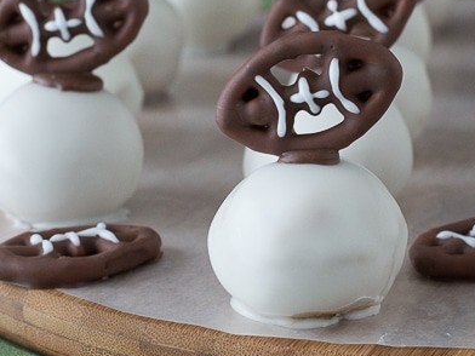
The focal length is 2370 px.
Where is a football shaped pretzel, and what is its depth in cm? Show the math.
Location: (309, 92)
Endpoints: (217, 121), (399, 65)
Apparent span = sqrt((399 - 217)^2 + (121 - 65)^2) = 190 px
Physical span ≈ 3.4 cm
Distance from the camera = focal length * physical span / apparent span = 2370 * 3.4 / 190 = 42.4 cm
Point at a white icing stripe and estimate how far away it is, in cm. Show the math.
Location: (276, 103)
Endpoints: (261, 75), (286, 133)
Apparent span = sqrt((286 - 261)^2 + (133 - 75)^2) = 63 px
Physical span ≈ 1.1 cm
Distance from the camera = focal length * physical span / apparent span = 2370 * 1.1 / 63 = 41.4 cm
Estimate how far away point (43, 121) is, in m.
0.459
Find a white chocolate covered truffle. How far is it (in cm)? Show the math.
Location: (308, 243)
Endpoints: (211, 253), (405, 234)
Apparent span = sqrt((405 - 211)^2 + (253 - 234)^2) = 195 px
Physical span ≈ 3.4 cm
Distance from the camera = focal length * physical span / apparent span = 2370 * 3.4 / 195 = 41.3 cm
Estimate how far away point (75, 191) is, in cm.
46.1
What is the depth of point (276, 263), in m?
0.411
